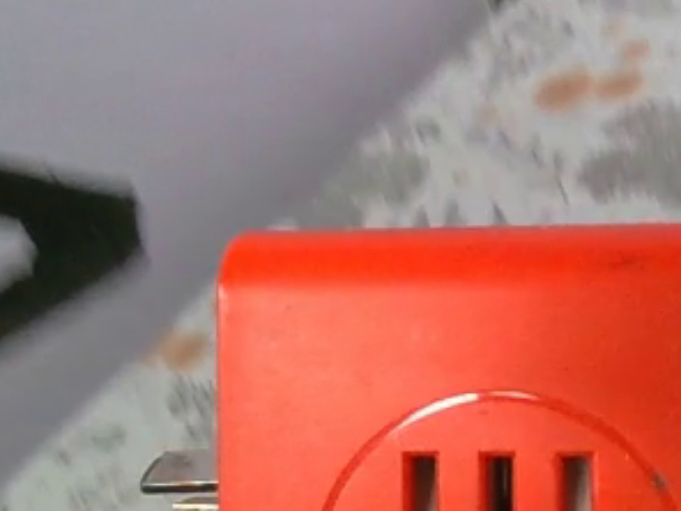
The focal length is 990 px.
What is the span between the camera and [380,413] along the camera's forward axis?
0.262ft

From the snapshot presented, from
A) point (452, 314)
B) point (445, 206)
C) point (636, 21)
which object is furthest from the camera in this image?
point (636, 21)

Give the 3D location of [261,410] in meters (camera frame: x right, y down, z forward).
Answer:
(-0.006, 0.013, 0.083)

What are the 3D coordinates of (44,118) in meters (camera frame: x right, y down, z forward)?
(-0.168, -0.079, 0.641)

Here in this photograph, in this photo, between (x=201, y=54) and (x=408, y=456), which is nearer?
(x=408, y=456)

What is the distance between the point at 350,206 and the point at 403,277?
0.575m

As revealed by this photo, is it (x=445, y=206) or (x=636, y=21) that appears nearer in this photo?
(x=445, y=206)

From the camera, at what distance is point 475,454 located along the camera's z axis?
77mm

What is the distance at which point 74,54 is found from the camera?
644mm

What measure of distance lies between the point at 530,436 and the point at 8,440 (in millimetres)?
638

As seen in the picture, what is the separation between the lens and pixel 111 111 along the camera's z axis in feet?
2.179

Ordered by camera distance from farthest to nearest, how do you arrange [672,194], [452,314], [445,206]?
[445,206] → [672,194] → [452,314]

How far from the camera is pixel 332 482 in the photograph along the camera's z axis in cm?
8.0

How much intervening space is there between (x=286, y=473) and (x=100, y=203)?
0.373 ft

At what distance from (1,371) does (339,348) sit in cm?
61.5

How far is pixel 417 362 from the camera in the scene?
0.260 feet

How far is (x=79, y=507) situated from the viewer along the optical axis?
0.556 metres

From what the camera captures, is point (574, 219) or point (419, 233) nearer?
point (419, 233)

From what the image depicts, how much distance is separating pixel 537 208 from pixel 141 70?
0.888 ft

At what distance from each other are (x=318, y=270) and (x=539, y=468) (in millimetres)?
24

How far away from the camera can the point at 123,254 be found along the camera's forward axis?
184 millimetres

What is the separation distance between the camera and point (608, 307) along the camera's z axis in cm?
7.5

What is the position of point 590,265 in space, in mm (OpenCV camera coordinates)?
(20, 1, 76)
